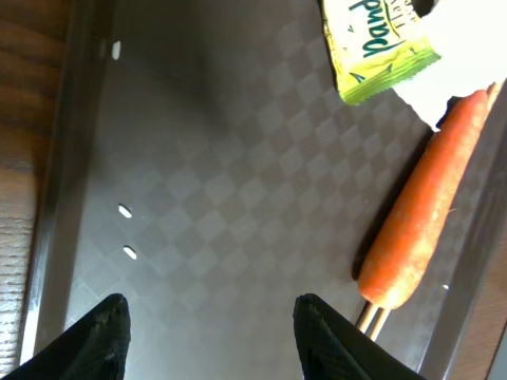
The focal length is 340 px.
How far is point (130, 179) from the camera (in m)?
0.135
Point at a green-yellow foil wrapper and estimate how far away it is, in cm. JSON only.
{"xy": [381, 52], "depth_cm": 16.5}
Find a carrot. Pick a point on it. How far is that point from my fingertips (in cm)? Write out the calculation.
Where the fingertips would meet: at (210, 311), depth ≈ 9.5 cm
Carrot: at (405, 244), depth ≈ 19.0 cm
Forward = object depth - fingertip depth = 19.0 - 9.5 = 9.5 cm
Right of the fingertips ≈ 10.7 cm
Down from the fingertips ≈ -0.4 cm
Distance = sqrt(forward^2 + right^2 + down^2) = sqrt(9.5^2 + 10.7^2 + (-0.4)^2) = 14.3 cm
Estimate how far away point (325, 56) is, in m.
0.161
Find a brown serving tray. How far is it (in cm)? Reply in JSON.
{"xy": [212, 137], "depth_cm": 14.6}
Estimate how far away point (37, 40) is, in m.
0.113
